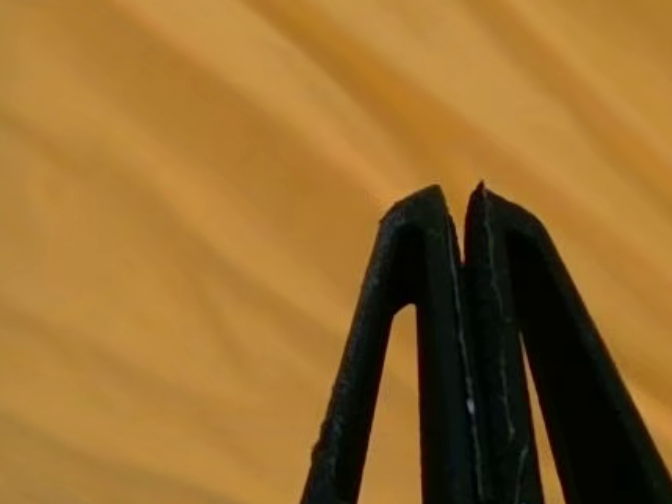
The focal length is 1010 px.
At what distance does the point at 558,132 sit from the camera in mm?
268

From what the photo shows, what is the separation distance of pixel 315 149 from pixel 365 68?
3.0cm

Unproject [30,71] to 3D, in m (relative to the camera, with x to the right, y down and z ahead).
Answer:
(-0.109, -0.065, 0.370)

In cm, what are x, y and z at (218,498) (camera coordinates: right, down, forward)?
(-4.0, 8.4, 35.0)

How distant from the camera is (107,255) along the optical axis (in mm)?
363

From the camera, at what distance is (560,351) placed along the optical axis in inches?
4.13

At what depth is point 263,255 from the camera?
1.081 feet

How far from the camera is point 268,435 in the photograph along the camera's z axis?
0.34 meters

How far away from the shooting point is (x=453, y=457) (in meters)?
0.09

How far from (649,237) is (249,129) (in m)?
0.13

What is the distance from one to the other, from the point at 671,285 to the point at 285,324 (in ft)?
0.41

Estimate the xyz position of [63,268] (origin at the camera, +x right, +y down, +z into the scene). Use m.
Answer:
(-0.098, 0.006, 0.374)

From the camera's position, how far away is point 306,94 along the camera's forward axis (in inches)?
12.28

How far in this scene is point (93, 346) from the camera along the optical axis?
371 mm

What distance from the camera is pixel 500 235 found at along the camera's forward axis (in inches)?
4.44
